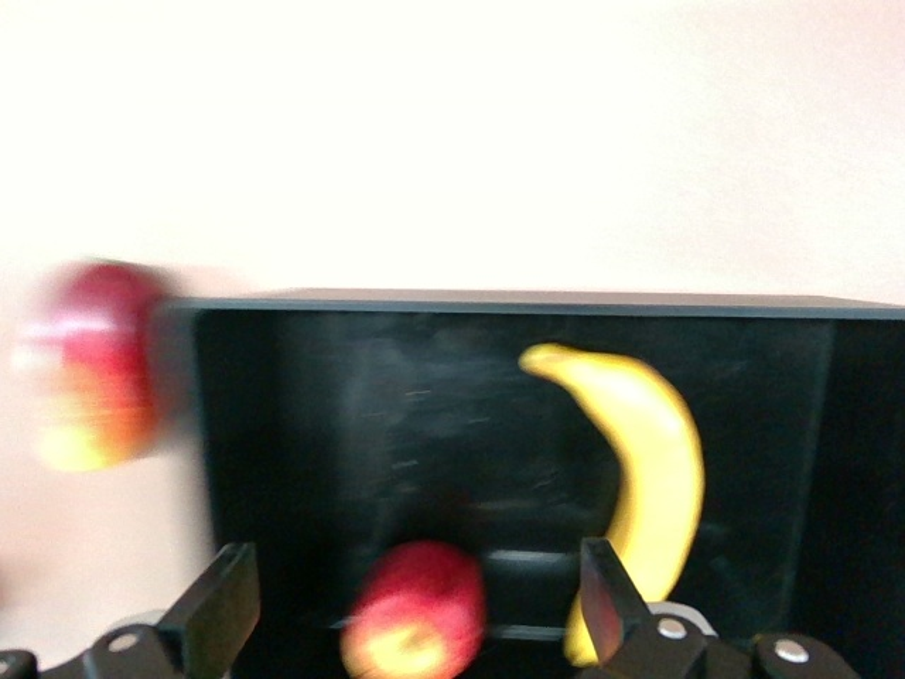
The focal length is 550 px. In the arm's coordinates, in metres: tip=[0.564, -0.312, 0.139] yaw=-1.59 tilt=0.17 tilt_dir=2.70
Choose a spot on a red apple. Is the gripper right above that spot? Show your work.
Red apple: pixel (89, 338)
Going straight down, the gripper lands at: (458, 386)
Error right in the picture ~ -0.179 m
Error up in the picture ~ 0.042 m
Picture right, in the arm's axes = (cos(yaw), sin(yaw)) = (cos(-1.59), sin(-1.59)) = (-0.019, -1.000)
Picture up, in the arm's axes = (-sin(yaw), cos(yaw)) = (1.000, -0.019)
Move = error right * picture right + error up * picture up = -0.179 * (-0.019, -1.000) + 0.042 * (1.000, -0.019) = (0.045, 0.178) m
New position = tip + move = (0.564, -0.312) + (0.045, 0.178) = (0.609, -0.134) m
Length of the move = sqrt(0.045**2 + 0.178**2) = 0.184 m
Lined up (within 0.02 m)? 0.184 >= 0.02, so no
